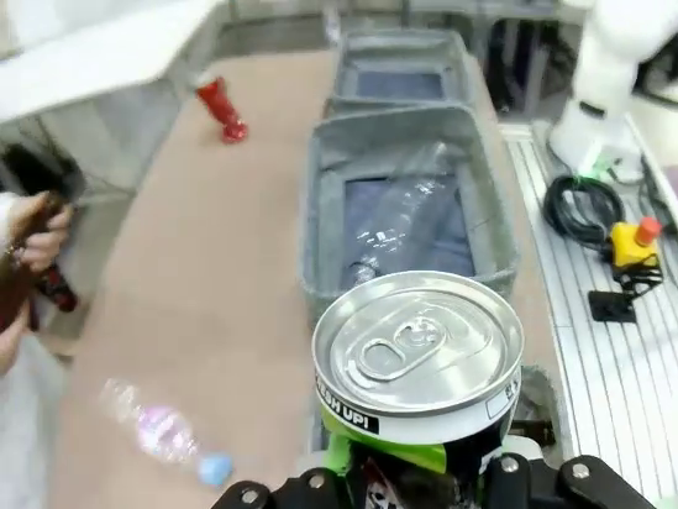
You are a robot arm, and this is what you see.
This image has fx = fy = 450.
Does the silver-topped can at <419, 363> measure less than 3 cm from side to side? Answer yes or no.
No.
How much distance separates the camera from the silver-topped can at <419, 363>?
The camera is 0.110 m from the silver-topped can at <419, 363>.
